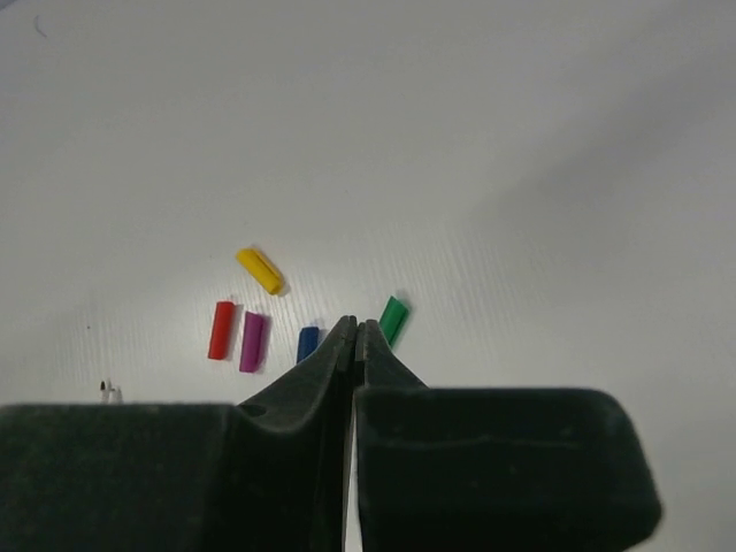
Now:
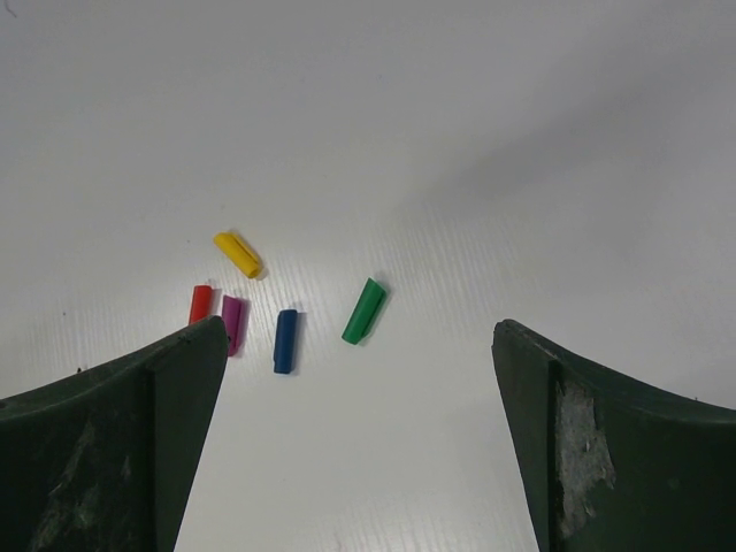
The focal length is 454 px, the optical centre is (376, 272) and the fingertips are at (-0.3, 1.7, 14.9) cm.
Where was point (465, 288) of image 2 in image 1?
[486, 305]
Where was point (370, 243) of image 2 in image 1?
[392, 259]
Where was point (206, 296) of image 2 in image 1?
[228, 312]
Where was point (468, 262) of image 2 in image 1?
[489, 279]
